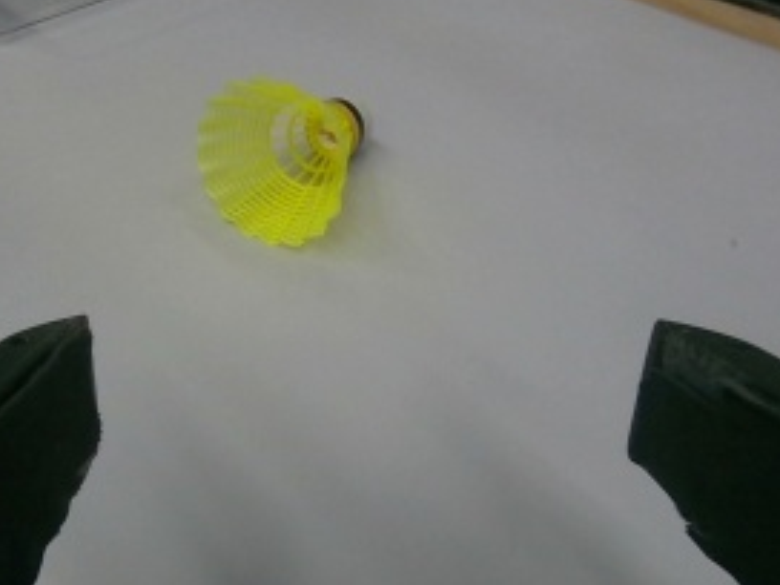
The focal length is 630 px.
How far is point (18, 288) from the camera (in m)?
0.236
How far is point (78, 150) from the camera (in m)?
0.291
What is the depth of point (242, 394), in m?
0.206
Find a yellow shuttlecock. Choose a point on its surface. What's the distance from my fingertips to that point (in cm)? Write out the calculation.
Where the fingertips would meet: at (349, 351), depth ~ 11.2 cm
Yellow shuttlecock: at (279, 159), depth ~ 26.4 cm
Forward = object depth - fingertip depth = 26.4 - 11.2 = 15.2 cm
Right of the fingertips ~ -1.7 cm
Down from the fingertips ~ -7.2 cm
Total distance = sqrt(forward**2 + right**2 + down**2) = sqrt(15.2**2 + (-1.7)**2 + (-7.2)**2) = 16.9 cm
